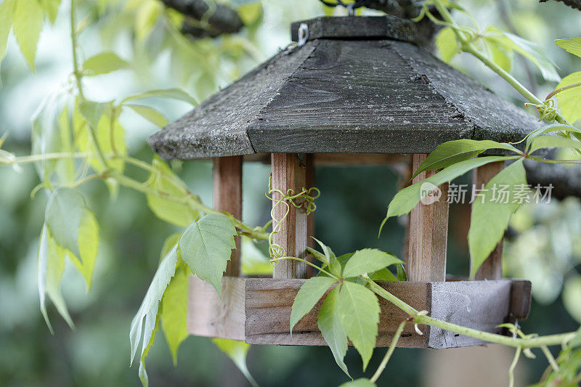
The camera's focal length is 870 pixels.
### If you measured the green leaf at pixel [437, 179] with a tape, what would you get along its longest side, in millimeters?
Approximately 89 millimeters

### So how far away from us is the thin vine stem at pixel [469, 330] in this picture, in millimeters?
Approximately 513 millimeters

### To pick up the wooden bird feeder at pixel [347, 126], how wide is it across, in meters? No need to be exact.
Approximately 0.25 meters

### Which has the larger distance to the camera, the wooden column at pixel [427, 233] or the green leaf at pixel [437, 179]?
The wooden column

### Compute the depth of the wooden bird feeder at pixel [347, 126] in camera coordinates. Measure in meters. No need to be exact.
Approximately 0.54 meters

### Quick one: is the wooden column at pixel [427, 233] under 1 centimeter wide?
No

